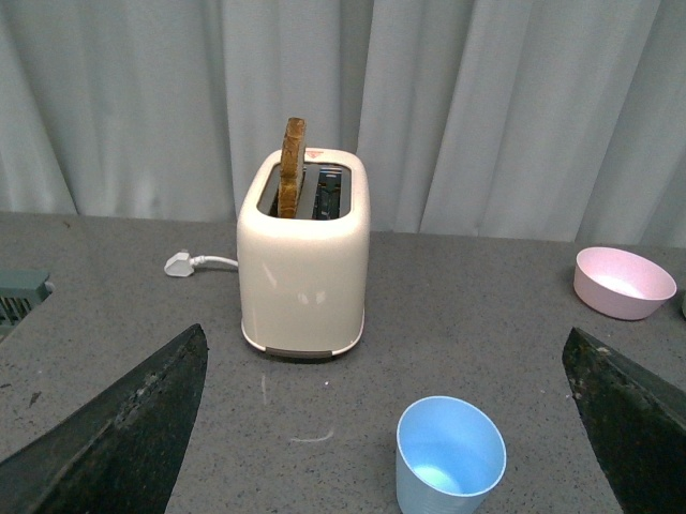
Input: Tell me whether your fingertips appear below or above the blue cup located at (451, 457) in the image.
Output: above
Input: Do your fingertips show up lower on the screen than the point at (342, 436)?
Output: no
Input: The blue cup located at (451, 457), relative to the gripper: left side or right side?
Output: right
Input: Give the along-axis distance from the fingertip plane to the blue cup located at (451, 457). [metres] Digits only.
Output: 0.148
